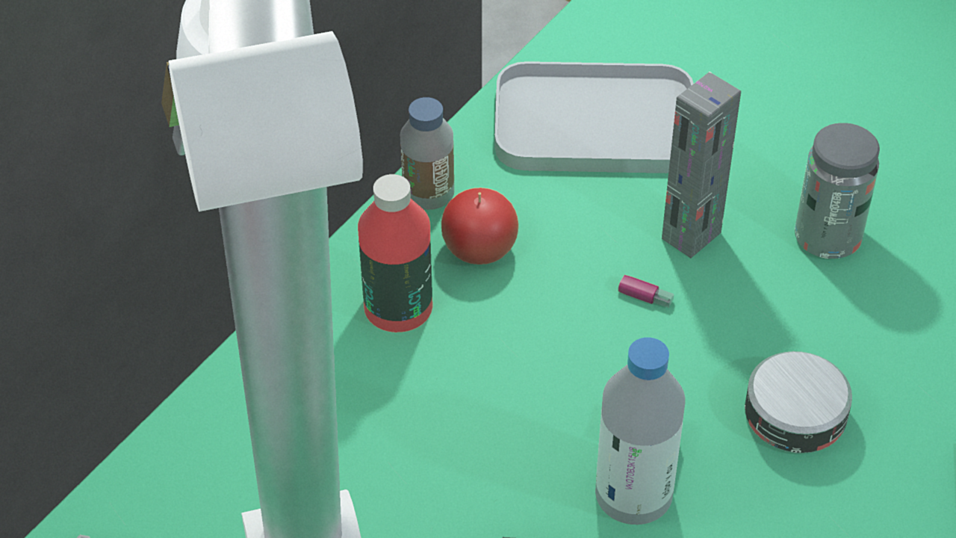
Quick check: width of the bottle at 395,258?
Something like 0.2 ft.
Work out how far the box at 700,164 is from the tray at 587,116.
Just about 0.8 ft.
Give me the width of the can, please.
Close to 0.3 ft.
